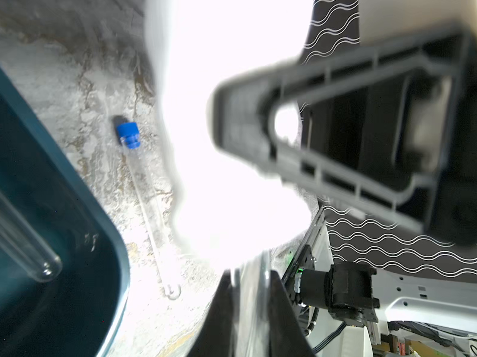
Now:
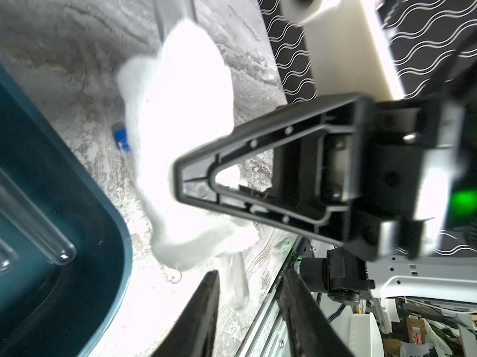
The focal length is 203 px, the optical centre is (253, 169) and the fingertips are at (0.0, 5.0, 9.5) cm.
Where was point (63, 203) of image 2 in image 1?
[48, 209]
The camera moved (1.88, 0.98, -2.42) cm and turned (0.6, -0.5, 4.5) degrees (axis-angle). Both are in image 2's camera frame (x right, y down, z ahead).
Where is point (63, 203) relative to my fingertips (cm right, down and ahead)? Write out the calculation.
Match in image 1: (48, 209)
Lens distortion: small
Corrected for the turn = (48, 209) rotated by (-0.6, 0.5, -4.5) degrees = (55, 227)
Shift in y = 227 − 203 = 24 px
Pixels from centre = 227 − 169 = 58 px
Depth = (focal length × move down − pixels from centre × move ahead) ÷ shift = (203 × 0.98 − 58 × (-2.42)) ÷ 24 = (198.94 − (-140.36)) ÷ 24 = 339.3 ÷ 24 = 14.1 cm
Right of the camera ≈ -13.2 cm
Down from the camera ≈ 2.2 cm
From the fingertips = (right, down, depth) − fingertips = (-13.2, 2.2, 14.1) − (0.0, 5.0, 9.5) = (-13.2, -2.8, 4.6) cm
Would closing now pinch that exact spot? no
